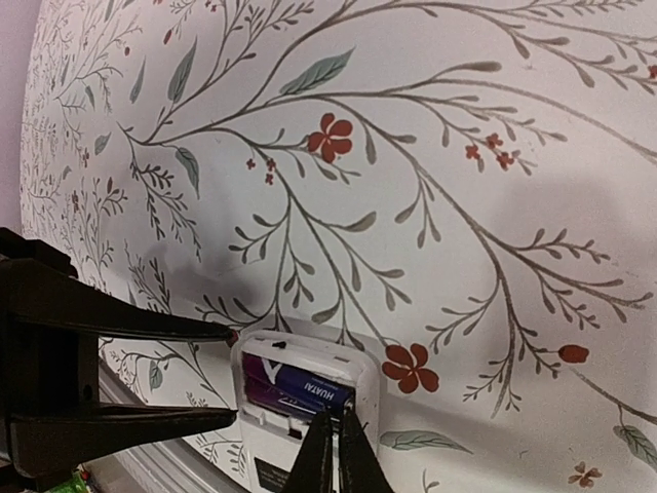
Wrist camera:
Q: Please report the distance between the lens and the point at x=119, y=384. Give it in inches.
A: 9.5
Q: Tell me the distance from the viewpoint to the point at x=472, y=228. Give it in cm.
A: 8.5
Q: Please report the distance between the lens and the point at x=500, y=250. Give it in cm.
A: 8.1
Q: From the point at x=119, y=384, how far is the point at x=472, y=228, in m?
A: 0.292
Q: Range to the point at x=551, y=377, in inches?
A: 3.0
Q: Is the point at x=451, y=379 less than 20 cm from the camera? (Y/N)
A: Y
